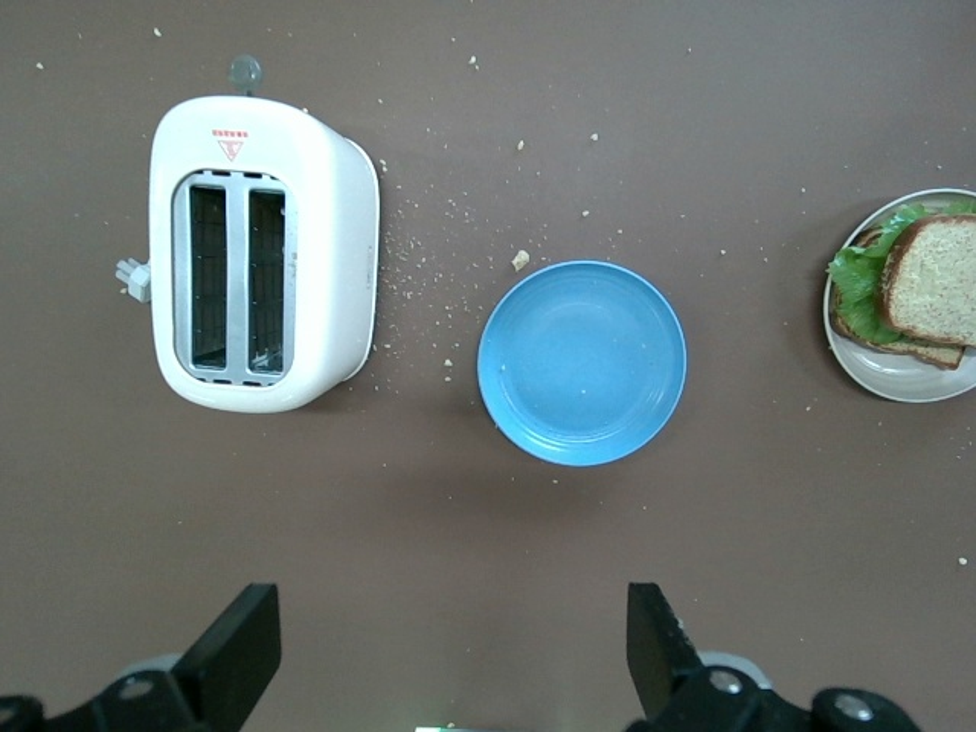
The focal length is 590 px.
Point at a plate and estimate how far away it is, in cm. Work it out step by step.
Position in the image: (581, 351)
Endpoints: (478, 363), (685, 363)
Size in the image = 685 − 478 = 207 px
True size ≈ 19.7 cm
Depth = focal length × true size ÷ size in the image = 590 × 19.7 ÷ 207 = 56.1 cm
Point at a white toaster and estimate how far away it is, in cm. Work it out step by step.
Position in the image: (263, 197)
Endpoints: (264, 99), (264, 410)
Size in the image = 410 − 99 = 311 px
True size ≈ 21.4 cm
Depth = focal length × true size ÷ size in the image = 590 × 21.4 ÷ 311 = 40.6 cm
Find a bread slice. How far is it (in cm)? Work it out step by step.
Position in the image: (926, 301)
Endpoints: (927, 217), (927, 339)
Size in the image = 339 − 217 = 122 px
True size ≈ 10.6 cm
Depth = focal length × true size ÷ size in the image = 590 × 10.6 ÷ 122 = 51.3 cm
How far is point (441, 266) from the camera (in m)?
0.567
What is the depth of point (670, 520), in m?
0.613
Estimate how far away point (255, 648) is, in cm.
13.5
